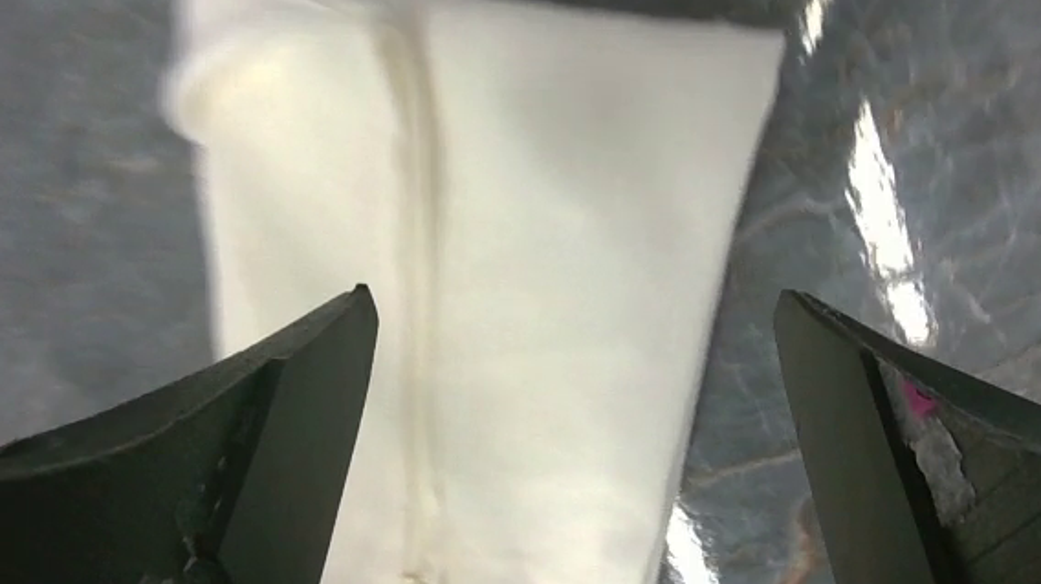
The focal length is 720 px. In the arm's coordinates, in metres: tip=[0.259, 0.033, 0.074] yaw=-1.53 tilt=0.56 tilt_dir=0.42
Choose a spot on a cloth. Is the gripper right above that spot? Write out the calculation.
Cloth: at (526, 169)
Going straight down, the gripper lands at: (628, 199)
Gap right in the picture: about -0.031 m
Gap up in the picture: about 0.007 m
Picture right, in the arm's axes = (cos(yaw), sin(yaw)) = (cos(-1.53), sin(-1.53)) = (0.041, -0.999)
Picture up, in the arm's axes = (-sin(yaw), cos(yaw)) = (0.999, 0.041)
Move = gap right * picture right + gap up * picture up = -0.031 * (0.041, -0.999) + 0.007 * (0.999, 0.041) = (0.006, 0.031) m
Target = tip + move = (0.259, 0.033) + (0.006, 0.031) = (0.265, 0.064) m
Length of the move = sqrt(0.006^2 + 0.031^2) = 0.032 m
Lined up (within 0.02 m)? 0.032 >= 0.02, so no
